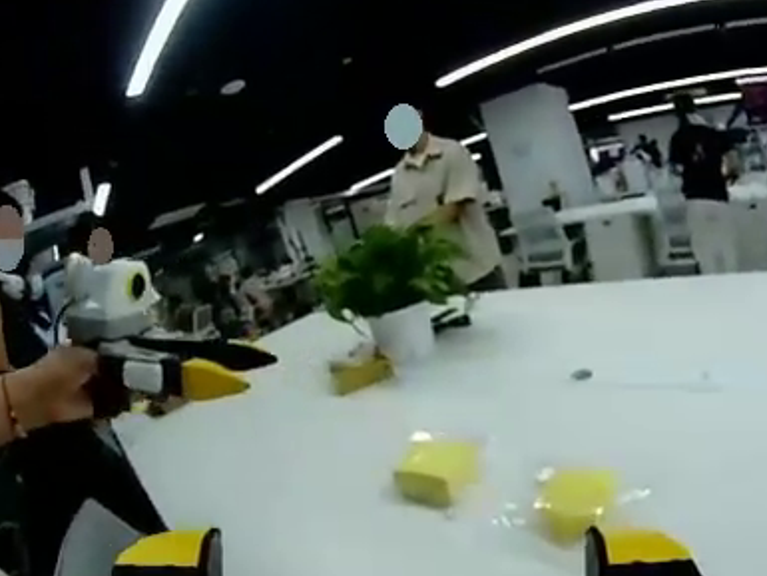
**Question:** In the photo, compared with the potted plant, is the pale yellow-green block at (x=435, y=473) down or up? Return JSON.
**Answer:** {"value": "down"}

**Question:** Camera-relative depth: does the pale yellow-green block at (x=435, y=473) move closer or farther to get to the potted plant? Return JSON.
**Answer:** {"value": "farther"}

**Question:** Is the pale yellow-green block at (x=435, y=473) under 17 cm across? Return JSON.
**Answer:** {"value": true}

